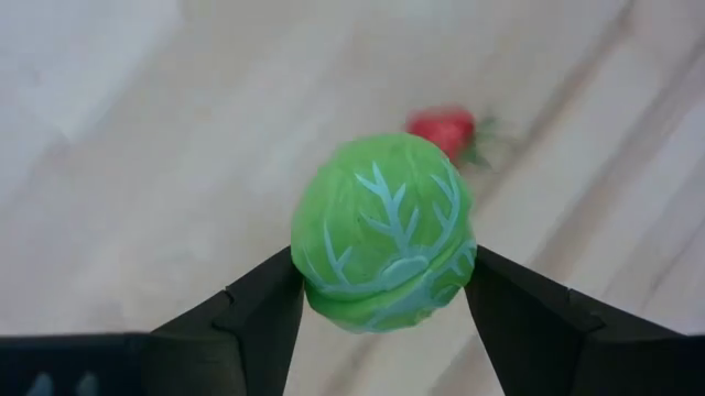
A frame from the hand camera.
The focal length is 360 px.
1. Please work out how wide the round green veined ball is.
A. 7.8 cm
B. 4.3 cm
B. 4.3 cm
